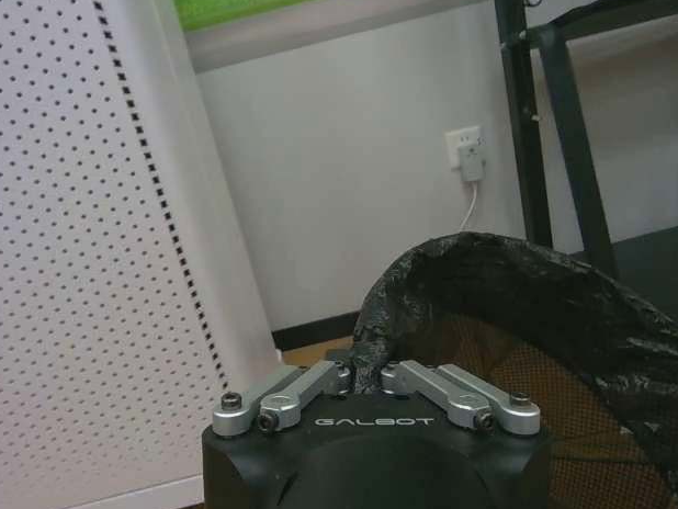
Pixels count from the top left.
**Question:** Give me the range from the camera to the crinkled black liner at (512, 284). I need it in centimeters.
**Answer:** Maybe 27.9 centimeters.

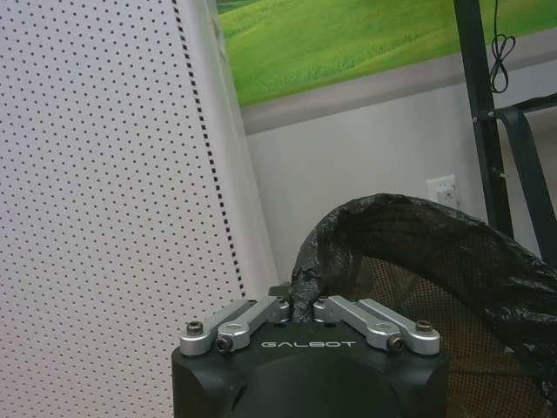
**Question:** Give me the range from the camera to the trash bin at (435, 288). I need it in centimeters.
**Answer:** Maybe 28.4 centimeters.

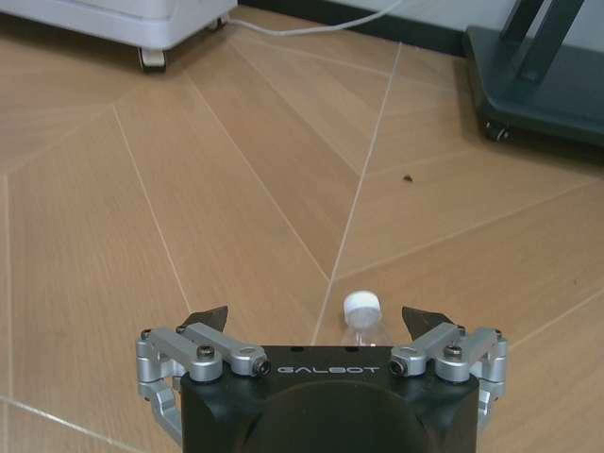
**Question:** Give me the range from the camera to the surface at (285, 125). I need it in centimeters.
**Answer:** Maybe 60.0 centimeters.

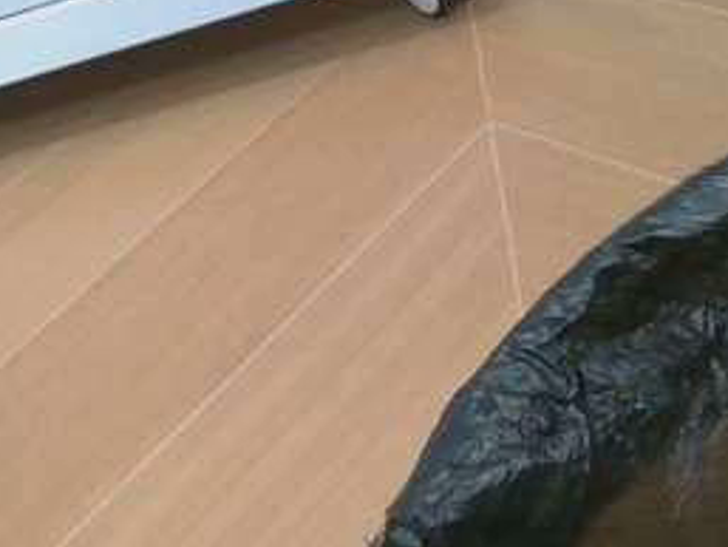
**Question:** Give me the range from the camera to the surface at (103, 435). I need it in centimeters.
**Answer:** Maybe 59.7 centimeters.

